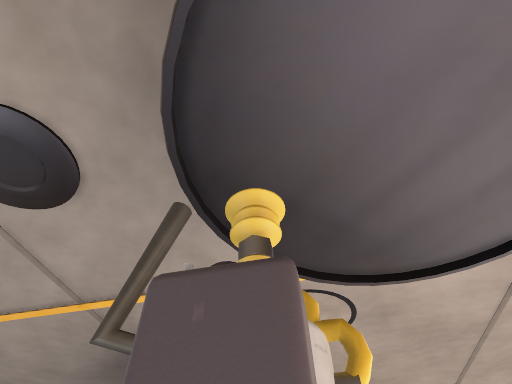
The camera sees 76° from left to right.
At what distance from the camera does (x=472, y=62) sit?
8.17 inches

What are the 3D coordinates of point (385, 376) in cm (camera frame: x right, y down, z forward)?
(49.9, 71.0, 125.7)

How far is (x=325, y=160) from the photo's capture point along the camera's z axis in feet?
0.844

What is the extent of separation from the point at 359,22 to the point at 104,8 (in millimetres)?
346

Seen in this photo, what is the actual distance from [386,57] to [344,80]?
0.028 metres

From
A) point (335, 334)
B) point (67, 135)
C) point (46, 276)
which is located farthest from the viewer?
point (46, 276)

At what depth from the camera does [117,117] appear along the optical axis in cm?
49.8

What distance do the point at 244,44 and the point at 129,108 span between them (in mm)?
345

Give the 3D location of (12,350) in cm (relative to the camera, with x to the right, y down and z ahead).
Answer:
(-77.5, 50.4, 103.9)

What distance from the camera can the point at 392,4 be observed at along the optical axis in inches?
7.27

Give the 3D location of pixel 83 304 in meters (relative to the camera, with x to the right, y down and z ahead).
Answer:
(-0.447, 0.292, 0.846)

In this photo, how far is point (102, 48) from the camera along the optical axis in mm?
431

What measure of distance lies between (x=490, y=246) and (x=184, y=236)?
0.527m

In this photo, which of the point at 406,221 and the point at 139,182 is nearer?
the point at 406,221

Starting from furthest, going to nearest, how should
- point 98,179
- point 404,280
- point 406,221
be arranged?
point 98,179 > point 404,280 > point 406,221

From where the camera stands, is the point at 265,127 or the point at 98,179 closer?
the point at 265,127

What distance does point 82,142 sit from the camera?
52.7cm

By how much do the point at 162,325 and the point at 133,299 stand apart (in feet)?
0.466

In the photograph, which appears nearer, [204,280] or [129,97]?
[204,280]

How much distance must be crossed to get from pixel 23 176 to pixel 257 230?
600 millimetres

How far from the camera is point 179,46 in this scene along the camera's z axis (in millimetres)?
190

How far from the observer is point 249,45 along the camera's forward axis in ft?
0.650

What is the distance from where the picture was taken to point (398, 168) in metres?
0.264
